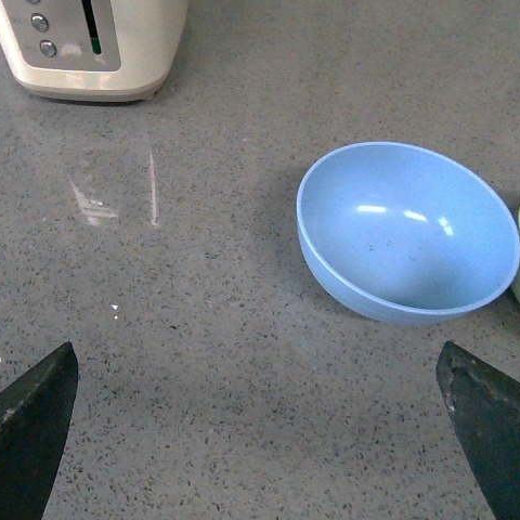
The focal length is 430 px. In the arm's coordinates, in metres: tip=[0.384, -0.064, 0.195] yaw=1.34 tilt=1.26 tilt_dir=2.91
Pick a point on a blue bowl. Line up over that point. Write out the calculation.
Blue bowl: at (408, 229)
Going straight down, the gripper lands at: (221, 515)
Offset right in the picture ≈ 0.135 m
Offset up in the picture ≈ 0.177 m
Picture right, in the arm's axes = (cos(yaw), sin(yaw)) = (cos(1.34), sin(1.34)) = (0.229, 0.973)
Picture up, in the arm's axes = (-sin(yaw), cos(yaw)) = (-0.973, 0.229)
Move = offset right * picture right + offset up * picture up = 0.135 * (0.229, 0.973) + 0.177 * (-0.973, 0.229) = (-0.141, 0.172) m
Target = tip + move = (0.384, -0.064) + (-0.141, 0.172) = (0.243, 0.108) m
Distance to move = sqrt((-0.141)^2 + 0.172^2) = 0.222 m
Lined up already (within 0.02 m)? 0.222 >= 0.02, so no
